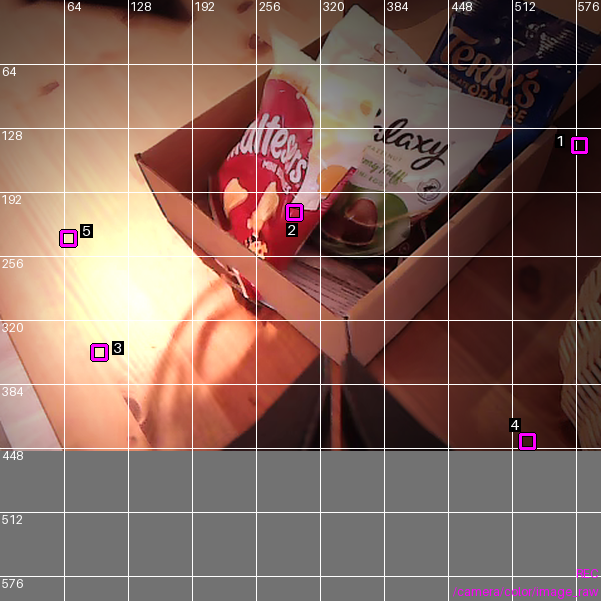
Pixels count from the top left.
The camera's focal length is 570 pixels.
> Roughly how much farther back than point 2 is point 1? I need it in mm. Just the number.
96
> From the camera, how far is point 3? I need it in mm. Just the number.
371
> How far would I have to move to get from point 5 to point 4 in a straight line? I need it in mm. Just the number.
346
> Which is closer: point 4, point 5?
point 4
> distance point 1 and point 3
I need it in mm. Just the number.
385
